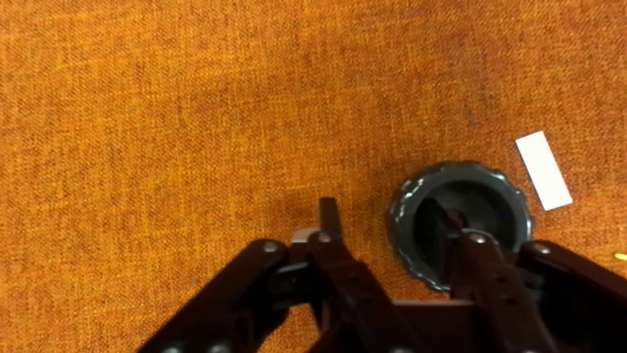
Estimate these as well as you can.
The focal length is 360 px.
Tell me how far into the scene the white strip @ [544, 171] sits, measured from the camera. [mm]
172

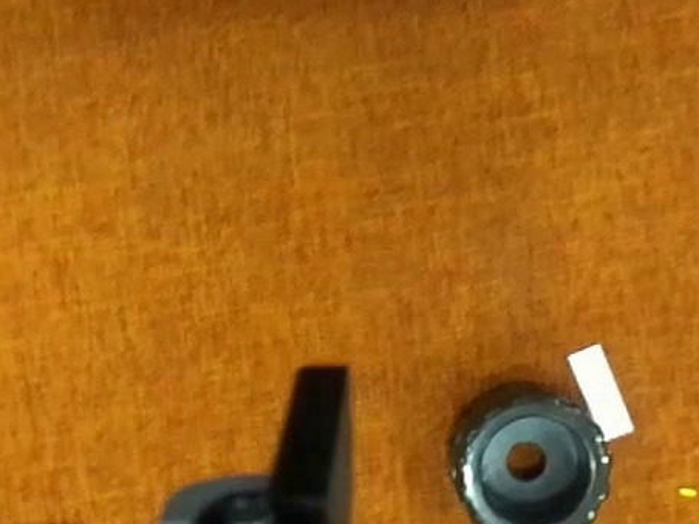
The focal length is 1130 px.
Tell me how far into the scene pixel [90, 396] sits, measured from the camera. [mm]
434

